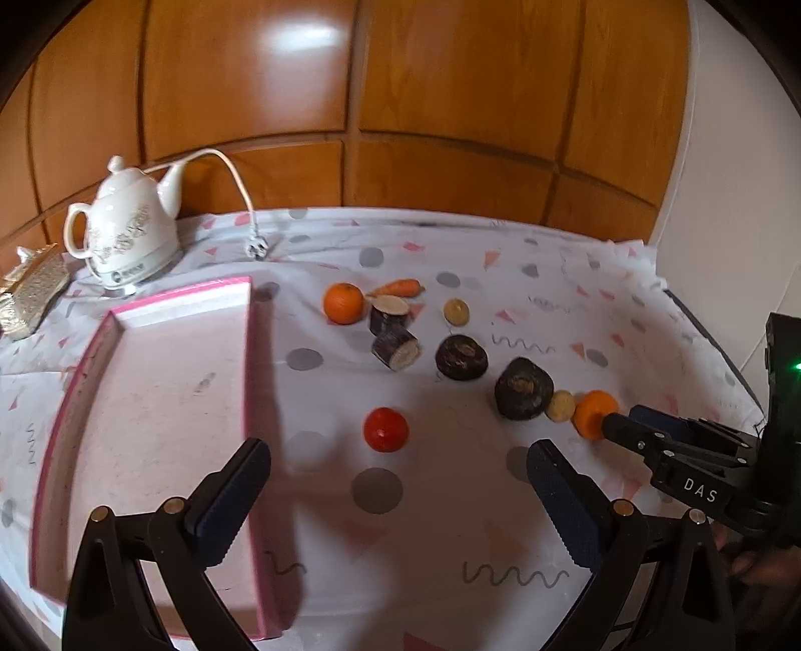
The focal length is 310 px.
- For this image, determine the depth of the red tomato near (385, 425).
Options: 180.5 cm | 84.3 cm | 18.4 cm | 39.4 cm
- 18.4 cm
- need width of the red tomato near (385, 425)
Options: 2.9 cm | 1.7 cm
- 2.9 cm
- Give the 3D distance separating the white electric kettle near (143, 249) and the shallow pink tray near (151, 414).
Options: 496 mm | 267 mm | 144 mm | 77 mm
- 267 mm
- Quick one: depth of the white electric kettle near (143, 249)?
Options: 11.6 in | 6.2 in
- 11.6 in
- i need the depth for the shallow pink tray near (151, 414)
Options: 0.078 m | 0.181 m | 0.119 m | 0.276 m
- 0.181 m
